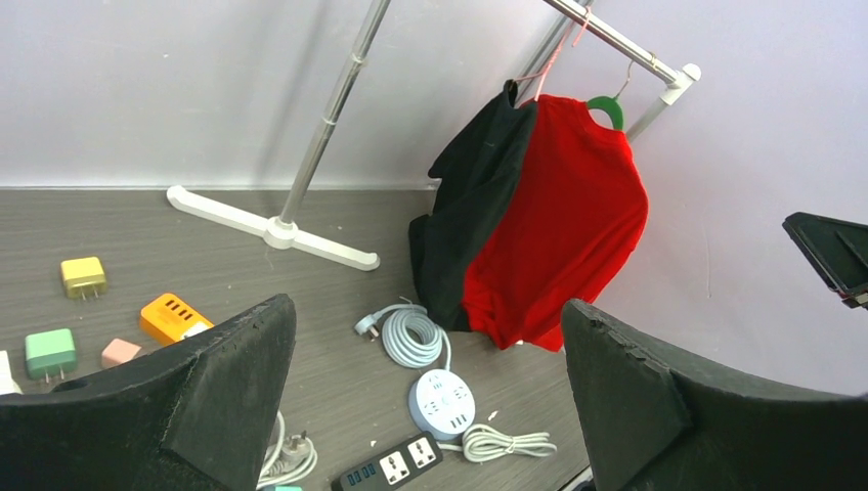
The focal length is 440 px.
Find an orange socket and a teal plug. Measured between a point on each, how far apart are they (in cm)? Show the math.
Orange socket: at (170, 321), depth ≈ 57.1 cm
Teal plug: at (49, 347), depth ≈ 49.4 cm
Offset in the image plane ≈ 9.3 cm
Depth offset = 57.1 - 49.4 = 7.7 cm
Distance = √(offset in the image plane² + depth offset²) = √(9.3² + 7.7²) = 12.1 cm
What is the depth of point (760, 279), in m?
0.73
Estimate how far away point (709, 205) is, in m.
0.78
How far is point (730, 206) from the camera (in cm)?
75.2
